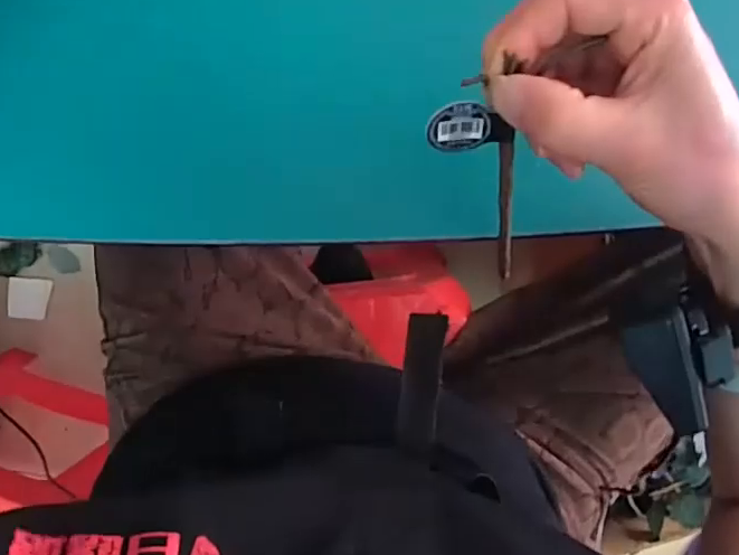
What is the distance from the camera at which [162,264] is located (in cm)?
53.3

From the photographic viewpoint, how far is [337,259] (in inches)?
35.42

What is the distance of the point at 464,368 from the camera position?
600 millimetres

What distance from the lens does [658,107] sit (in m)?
0.209

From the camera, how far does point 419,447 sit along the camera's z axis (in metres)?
0.405

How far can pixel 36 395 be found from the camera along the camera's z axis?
1.014 metres
